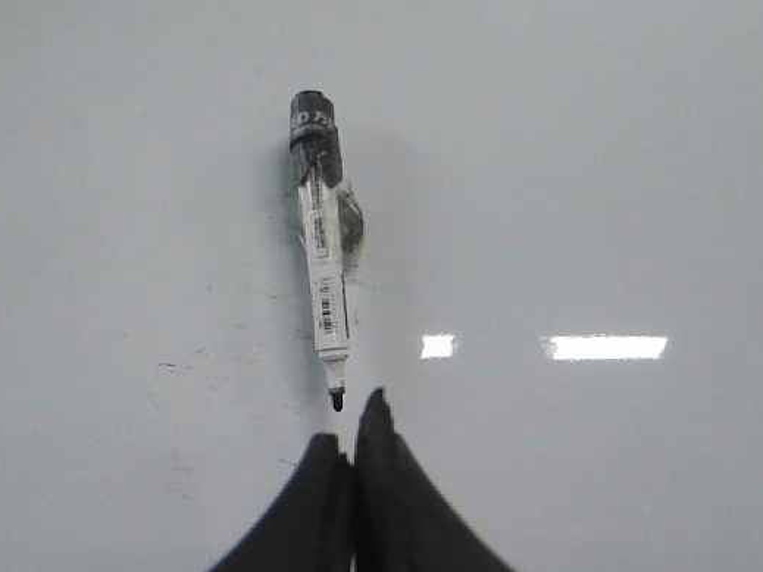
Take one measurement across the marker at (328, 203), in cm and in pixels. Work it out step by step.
Physical size ≈ 11.3 cm
Endpoints: (315, 91), (346, 356)
Size in the image = √((346 - 315)² + (356 - 91)²) = 267 px
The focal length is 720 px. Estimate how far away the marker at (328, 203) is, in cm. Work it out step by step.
Distance = focal length × physical size / size in the image = 720 × 11.3 / 267 = 30.5 cm
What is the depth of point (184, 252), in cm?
33.2
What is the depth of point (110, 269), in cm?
33.2
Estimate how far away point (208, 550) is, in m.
0.31
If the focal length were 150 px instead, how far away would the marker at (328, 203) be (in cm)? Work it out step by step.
Distance = focal length × physical size / size in the image = 150 × 11.3 / 267 = 6.3 cm
